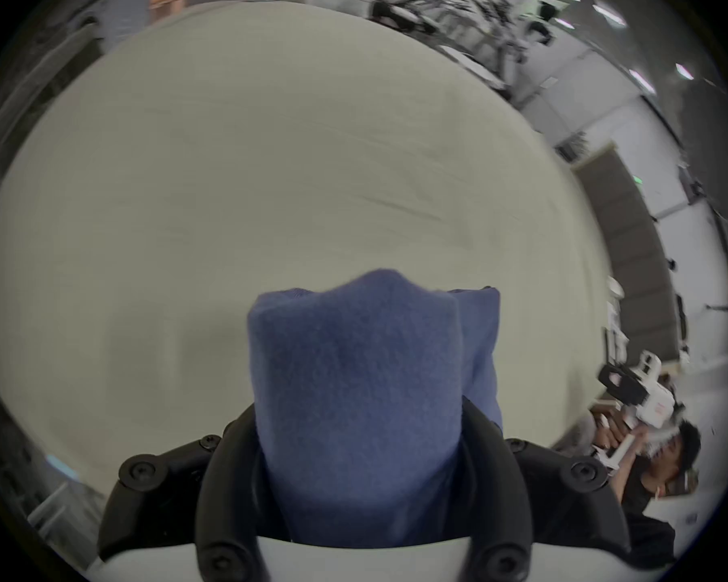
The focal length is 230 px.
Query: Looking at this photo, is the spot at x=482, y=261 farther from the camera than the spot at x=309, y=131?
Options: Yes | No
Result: Yes
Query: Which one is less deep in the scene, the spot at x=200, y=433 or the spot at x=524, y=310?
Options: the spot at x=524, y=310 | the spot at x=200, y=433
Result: the spot at x=200, y=433
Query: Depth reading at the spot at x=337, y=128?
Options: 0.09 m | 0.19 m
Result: 0.19 m
